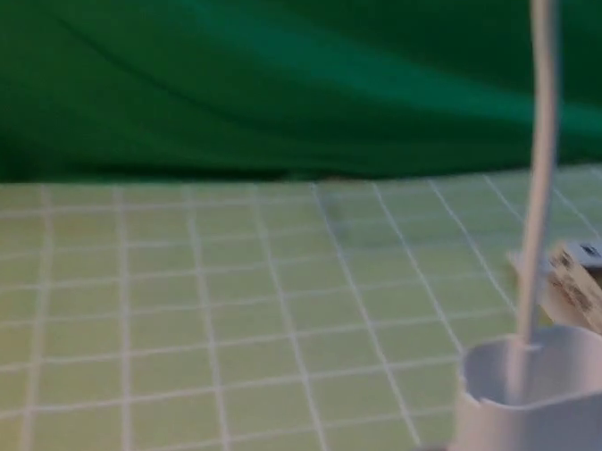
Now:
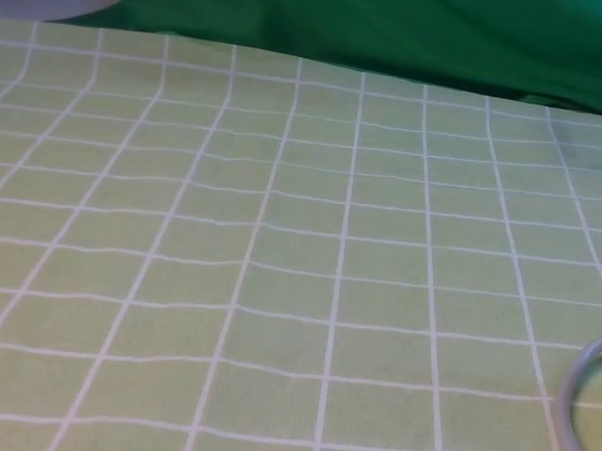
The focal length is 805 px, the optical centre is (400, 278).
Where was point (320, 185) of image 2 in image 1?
[91, 339]
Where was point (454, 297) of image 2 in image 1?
[250, 446]
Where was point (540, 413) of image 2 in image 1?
out of view
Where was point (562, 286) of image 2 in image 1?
[354, 400]
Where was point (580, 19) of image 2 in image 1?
[325, 98]
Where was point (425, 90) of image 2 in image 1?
[189, 188]
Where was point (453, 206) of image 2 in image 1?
[236, 330]
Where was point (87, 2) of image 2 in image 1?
out of view
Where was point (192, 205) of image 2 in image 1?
out of view
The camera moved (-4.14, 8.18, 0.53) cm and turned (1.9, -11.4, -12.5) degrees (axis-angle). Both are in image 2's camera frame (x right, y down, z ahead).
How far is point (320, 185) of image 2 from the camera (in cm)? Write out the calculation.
Match in image 1: (91, 339)
Lens distortion: small
Without the rotation = (91, 339) rotated by (-1.9, 11.4, 12.5) degrees = (254, 314)
Shift in y = 314 − 185 = 129 px
Pixels from centre = 314 − 278 = 36 px
Depth = (focal length × move down − pixels from centre × move ahead) / shift = (805 × 8.18 − 36 × 0.53) / 129 = (6584.9 − 19.08) / 129 = 6565.82 / 129 = 50.9 cm
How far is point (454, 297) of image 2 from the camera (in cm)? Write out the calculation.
Match in image 1: (250, 446)
Lens distortion: small
Without the rotation = (250, 446) rotated by (-1.9, 11.4, 12.5) degrees = (375, 451)
Shift in y = 451 − 297 = 154 px
Pixels from centre = 451 − 278 = 173 px
Depth = (focal length × move down − pixels from centre × move ahead) / shift = (805 × 8.18 − 173 × 0.53) / 154 = (6584.9 − 91.69) / 154 = 6493.21 / 154 = 42.2 cm
